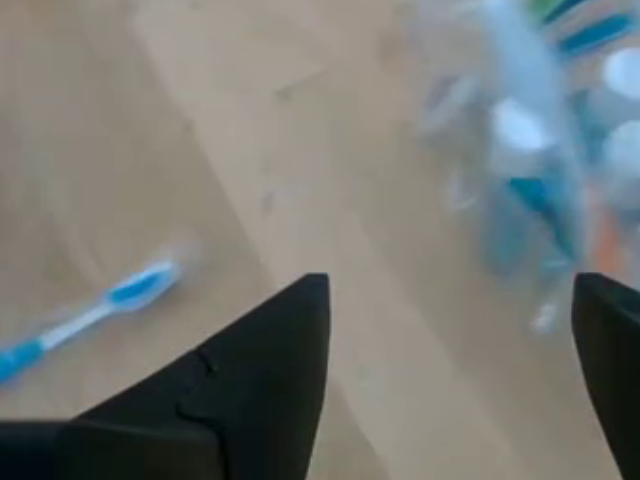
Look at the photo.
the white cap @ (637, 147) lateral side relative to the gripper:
right
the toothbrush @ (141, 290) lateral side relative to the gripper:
left
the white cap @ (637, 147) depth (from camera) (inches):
7.4
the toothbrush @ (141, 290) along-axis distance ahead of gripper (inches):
5.8
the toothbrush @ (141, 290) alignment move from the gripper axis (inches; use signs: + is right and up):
[-4.9, -3.3]
